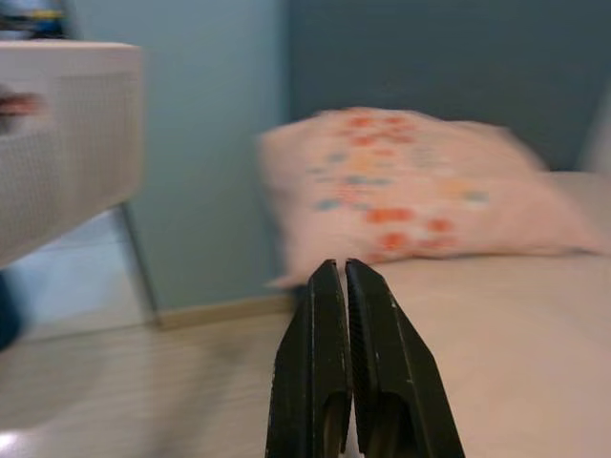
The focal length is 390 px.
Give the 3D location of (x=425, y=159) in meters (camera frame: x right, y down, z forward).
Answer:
(0.241, -0.133, 0.778)

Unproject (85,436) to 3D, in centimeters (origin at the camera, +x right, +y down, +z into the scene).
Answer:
(-51.6, 49.3, 91.2)

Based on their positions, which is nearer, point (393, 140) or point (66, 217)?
point (66, 217)

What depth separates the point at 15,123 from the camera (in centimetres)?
26.5

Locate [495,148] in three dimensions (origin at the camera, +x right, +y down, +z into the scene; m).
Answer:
(0.415, -0.170, 0.846)

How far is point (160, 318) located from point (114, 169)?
3.098ft

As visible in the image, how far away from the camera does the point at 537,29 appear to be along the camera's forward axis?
88.7 cm

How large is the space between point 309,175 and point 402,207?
191 millimetres

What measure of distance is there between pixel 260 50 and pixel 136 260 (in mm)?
649

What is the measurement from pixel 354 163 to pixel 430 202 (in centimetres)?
16.3

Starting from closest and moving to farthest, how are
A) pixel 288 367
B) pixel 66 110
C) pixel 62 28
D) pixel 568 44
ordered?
pixel 288 367 < pixel 66 110 < pixel 62 28 < pixel 568 44

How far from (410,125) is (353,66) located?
0.183 m

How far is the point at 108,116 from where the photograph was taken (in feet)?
1.091

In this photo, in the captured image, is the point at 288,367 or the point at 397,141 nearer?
the point at 288,367

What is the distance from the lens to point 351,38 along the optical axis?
2.736ft

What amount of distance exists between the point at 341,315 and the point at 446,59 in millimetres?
956

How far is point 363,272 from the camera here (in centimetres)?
9.7

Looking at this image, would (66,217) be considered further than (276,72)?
No

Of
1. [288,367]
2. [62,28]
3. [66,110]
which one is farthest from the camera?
[62,28]

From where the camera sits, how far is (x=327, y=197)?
72.0 centimetres

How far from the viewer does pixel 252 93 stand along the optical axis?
0.914 m

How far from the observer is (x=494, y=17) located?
0.856 m

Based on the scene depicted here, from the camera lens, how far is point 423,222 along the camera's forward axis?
70.1 centimetres
